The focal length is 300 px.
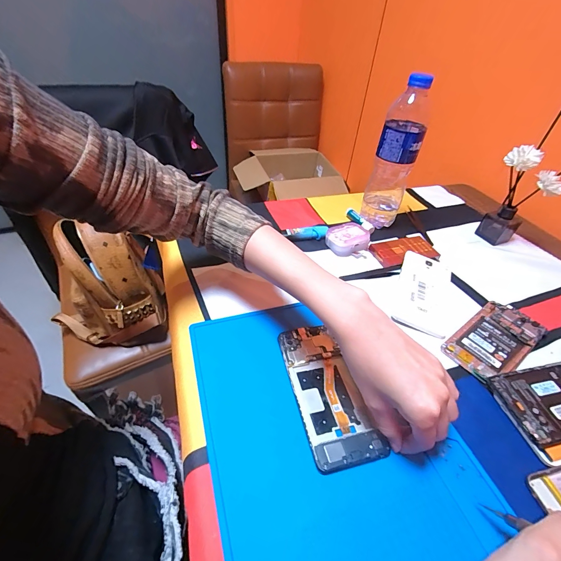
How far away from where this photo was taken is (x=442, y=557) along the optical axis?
218 millimetres

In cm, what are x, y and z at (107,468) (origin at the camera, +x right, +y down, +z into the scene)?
(-18.1, 19.7, 31.5)

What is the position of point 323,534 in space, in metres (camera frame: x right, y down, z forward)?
(0.034, 0.196, 0.228)

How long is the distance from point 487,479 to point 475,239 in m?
0.425

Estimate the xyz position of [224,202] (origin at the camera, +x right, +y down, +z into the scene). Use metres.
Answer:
(-0.062, -0.086, 0.339)

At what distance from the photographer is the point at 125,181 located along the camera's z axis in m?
0.260

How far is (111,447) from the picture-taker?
0.342 metres

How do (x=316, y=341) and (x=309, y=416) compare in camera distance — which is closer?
(x=309, y=416)

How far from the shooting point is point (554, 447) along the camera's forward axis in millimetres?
278

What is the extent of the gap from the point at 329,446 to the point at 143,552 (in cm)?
20.8

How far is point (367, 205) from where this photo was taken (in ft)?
1.782

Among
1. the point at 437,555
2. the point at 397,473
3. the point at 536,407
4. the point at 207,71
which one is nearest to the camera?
the point at 437,555

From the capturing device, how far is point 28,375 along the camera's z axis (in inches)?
9.37

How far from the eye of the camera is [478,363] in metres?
0.345

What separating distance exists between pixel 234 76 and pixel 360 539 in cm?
136.7

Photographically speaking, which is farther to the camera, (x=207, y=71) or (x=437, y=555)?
(x=207, y=71)

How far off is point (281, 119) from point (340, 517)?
4.495 feet

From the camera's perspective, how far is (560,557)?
15.4cm

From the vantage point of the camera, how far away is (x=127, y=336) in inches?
25.88

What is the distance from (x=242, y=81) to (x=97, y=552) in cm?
133.6

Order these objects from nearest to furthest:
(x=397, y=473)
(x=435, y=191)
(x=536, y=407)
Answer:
(x=397, y=473)
(x=536, y=407)
(x=435, y=191)

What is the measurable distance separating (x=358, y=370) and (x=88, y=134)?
279 millimetres

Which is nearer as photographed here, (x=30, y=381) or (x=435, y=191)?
(x=30, y=381)
